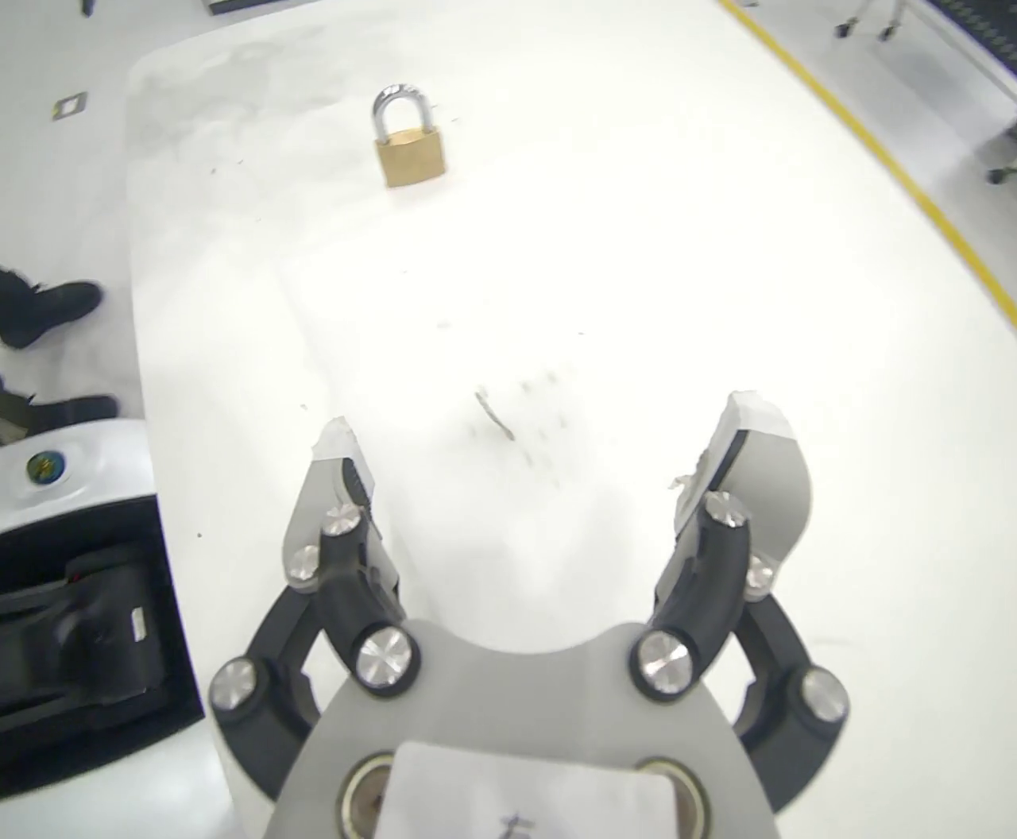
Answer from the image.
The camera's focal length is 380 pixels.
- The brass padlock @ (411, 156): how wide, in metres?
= 0.041
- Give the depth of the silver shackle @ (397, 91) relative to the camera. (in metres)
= 0.234
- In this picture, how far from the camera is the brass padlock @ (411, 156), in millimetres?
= 257
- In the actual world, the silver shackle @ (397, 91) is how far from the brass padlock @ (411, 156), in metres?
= 0.038
